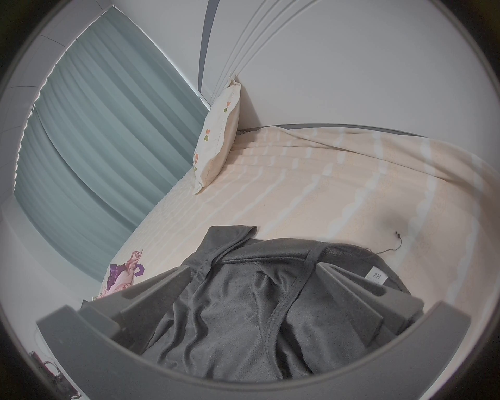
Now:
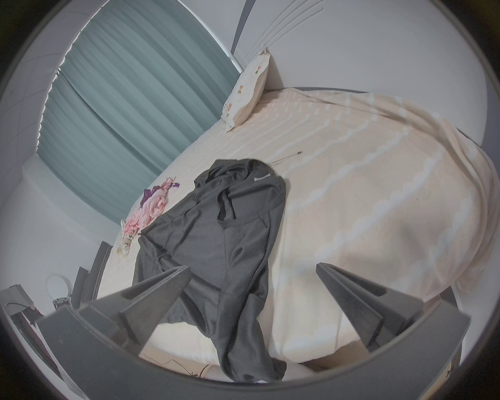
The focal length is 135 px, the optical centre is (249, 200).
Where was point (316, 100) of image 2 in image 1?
[317, 144]
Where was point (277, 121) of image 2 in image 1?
[263, 185]
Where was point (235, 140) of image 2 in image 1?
[204, 213]
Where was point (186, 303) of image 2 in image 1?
out of view
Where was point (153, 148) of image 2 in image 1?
[125, 200]
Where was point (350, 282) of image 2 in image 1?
on the gripper
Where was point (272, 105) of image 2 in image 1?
[249, 152]
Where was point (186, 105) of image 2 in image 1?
[155, 152]
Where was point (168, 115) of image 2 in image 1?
[137, 164]
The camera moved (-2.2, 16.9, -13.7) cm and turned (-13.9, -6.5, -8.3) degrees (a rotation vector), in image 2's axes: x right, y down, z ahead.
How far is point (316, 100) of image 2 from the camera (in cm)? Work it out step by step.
In image 1: (317, 144)
Lens distortion: too large to triangulate
Estimated depth ≈ 34.3 cm
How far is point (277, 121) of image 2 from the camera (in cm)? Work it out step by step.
In image 1: (263, 185)
Lens distortion: too large to triangulate
Estimated depth ≈ 40.6 cm
